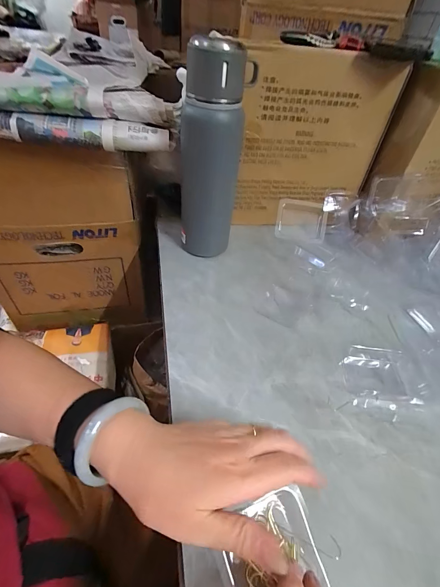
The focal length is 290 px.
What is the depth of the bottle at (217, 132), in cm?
40.3
